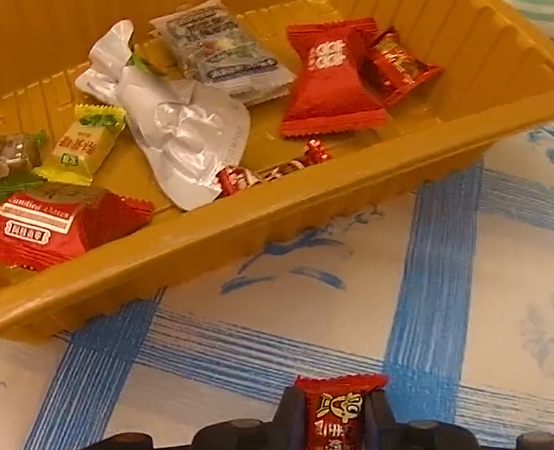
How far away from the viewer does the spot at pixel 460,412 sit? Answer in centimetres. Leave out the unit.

17.1

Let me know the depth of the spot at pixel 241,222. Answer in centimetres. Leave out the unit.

13.8

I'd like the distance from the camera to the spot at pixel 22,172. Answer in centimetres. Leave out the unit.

22.0

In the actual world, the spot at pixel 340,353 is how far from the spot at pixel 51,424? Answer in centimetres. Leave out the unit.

10.9

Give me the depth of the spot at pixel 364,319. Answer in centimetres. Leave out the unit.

19.4

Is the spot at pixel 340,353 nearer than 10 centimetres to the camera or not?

No

